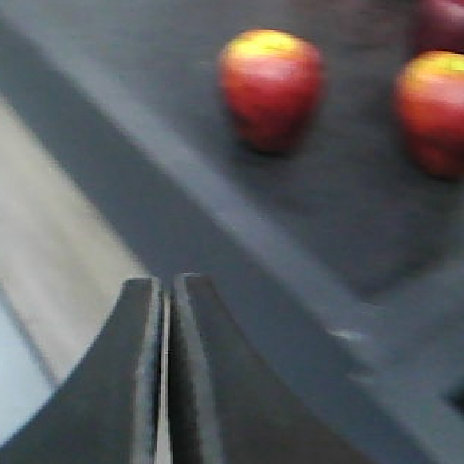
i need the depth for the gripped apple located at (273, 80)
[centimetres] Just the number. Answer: 49.8
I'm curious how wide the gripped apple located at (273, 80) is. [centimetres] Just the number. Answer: 7.1
